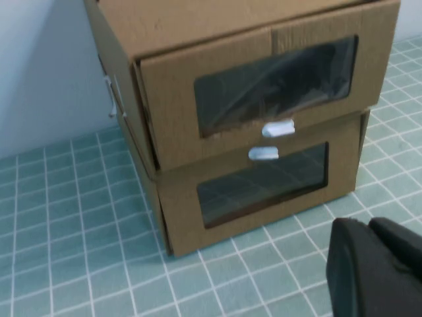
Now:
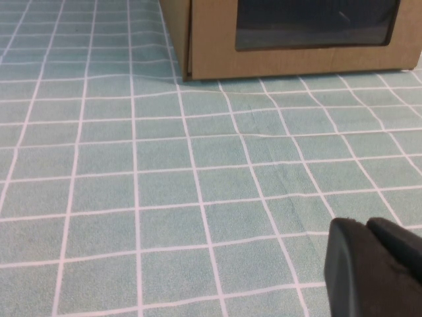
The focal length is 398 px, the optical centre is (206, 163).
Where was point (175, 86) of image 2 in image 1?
[163, 266]
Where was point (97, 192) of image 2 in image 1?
out of view
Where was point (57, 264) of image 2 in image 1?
out of view
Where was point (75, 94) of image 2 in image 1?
[84, 297]
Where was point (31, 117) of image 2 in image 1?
out of view
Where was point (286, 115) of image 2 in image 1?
[258, 281]
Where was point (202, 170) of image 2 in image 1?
out of view
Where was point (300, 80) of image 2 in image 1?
[263, 228]
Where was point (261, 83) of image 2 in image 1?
[232, 241]
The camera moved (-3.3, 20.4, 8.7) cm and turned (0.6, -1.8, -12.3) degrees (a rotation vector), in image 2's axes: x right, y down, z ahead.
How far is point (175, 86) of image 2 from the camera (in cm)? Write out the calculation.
In image 1: (163, 266)
Lens distortion: small
With the camera's turn undone = (163, 266) rotated by (-0.6, 1.8, 12.3) degrees = (154, 260)
Disparity in y = 260 - 86 = 174 px
Pixels from centre = 260 - 163 = 97 px
Depth = (focal length * move down - pixels from centre * move ahead) / disparity = (398 * 20.4 - 97 * 8.7) / 174 = (8119.2 - 843.9) / 174 = 7275.3 / 174 = 41.8 cm
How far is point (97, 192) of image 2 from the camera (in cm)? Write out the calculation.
In image 1: out of view, so can't triangulate
Depth: about 30.0 cm
